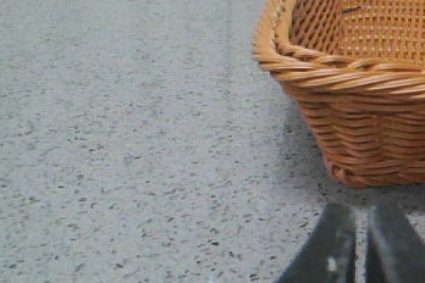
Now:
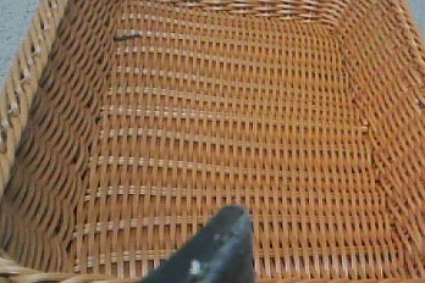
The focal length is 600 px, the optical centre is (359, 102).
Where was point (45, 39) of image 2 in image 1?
out of view
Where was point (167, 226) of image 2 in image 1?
hidden
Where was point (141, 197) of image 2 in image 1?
hidden
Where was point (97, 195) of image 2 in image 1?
hidden
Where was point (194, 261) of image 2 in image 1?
on the gripper
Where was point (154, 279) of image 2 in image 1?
on the gripper
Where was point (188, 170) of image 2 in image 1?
out of view
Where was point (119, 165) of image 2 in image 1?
hidden
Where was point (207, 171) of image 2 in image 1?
out of view
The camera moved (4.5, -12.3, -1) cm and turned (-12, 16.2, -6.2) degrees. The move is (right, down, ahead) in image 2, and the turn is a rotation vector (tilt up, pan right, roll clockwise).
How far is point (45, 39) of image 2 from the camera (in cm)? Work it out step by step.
Match in image 1: out of view, so can't triangulate
Estimated depth ~ 31.4 cm
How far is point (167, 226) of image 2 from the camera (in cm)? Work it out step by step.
Match in image 1: hidden, so can't triangulate
Estimated depth ~ 30.8 cm
